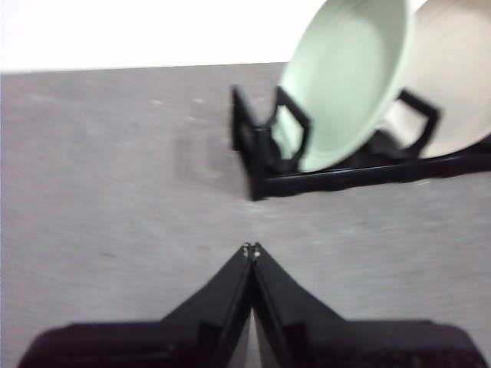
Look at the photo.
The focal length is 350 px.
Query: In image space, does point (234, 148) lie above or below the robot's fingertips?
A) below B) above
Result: B)
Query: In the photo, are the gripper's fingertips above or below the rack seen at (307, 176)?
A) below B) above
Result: A)
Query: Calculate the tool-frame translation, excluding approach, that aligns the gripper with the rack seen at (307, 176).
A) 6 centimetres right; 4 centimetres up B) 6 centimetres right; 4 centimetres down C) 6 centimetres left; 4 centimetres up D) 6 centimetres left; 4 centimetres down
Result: B)
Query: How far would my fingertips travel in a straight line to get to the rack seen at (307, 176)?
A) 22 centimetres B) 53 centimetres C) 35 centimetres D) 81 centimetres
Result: A)
